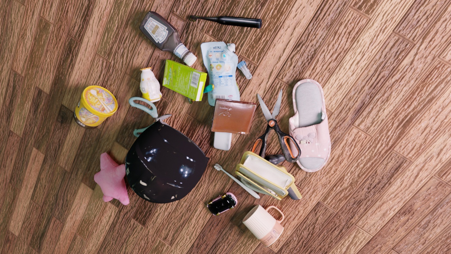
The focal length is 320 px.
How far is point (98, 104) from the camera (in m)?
1.037
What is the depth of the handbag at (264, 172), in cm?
96.1
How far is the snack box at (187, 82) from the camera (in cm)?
97.7
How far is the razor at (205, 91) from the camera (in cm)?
97.6
